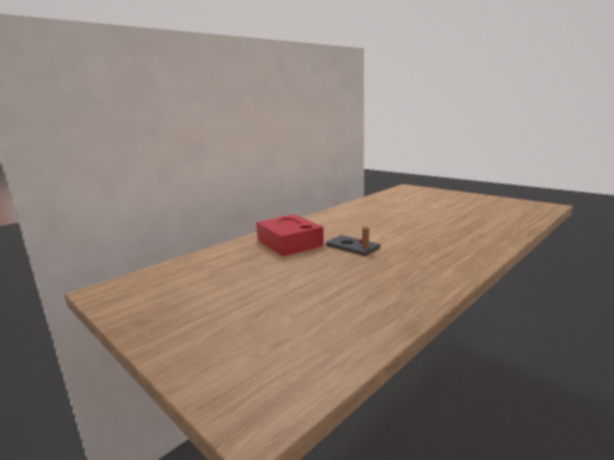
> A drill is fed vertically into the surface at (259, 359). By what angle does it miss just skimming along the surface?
90°
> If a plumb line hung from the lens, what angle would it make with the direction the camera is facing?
72°
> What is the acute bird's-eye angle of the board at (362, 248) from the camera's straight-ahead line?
48°
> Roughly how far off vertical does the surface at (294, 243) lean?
0°
